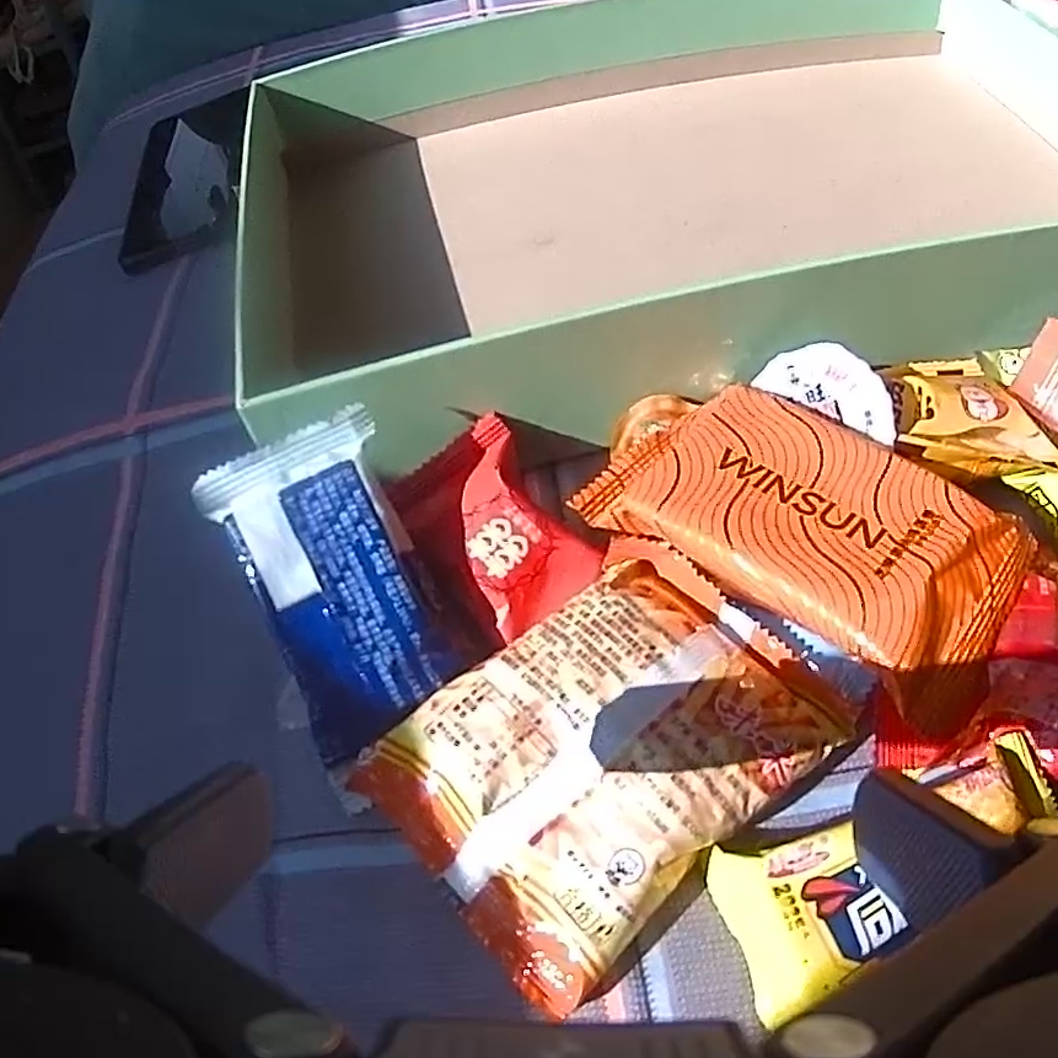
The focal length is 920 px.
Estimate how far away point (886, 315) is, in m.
0.275
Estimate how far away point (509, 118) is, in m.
0.426
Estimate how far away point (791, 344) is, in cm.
27.6
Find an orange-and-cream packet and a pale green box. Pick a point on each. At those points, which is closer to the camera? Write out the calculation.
Orange-and-cream packet: pixel (563, 779), depth ≈ 21.1 cm
Pale green box: pixel (557, 213), depth ≈ 37.2 cm
Compare the depths: 21.1 < 37.2
Closer: orange-and-cream packet
